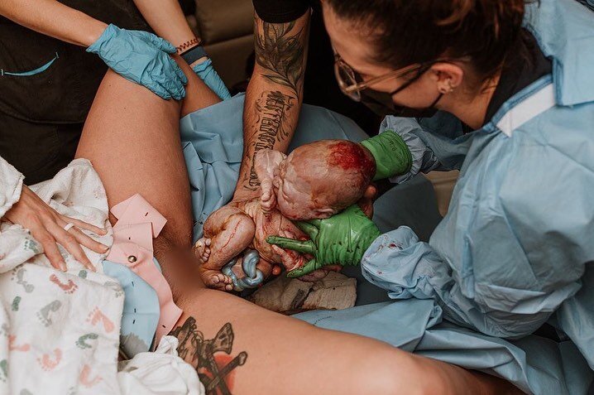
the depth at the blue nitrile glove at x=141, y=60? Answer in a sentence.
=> Along the camera's viewing axis, the blue nitrile glove at x=141, y=60 is 1.54m out.
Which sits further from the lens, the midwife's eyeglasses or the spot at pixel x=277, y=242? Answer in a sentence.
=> Looking at the spot at pixel x=277, y=242 and the midwife's eyeglasses, the one further back is the spot at pixel x=277, y=242.
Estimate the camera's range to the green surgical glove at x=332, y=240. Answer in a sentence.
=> In this image, the depth of the green surgical glove at x=332, y=240 is roughly 1.44m.
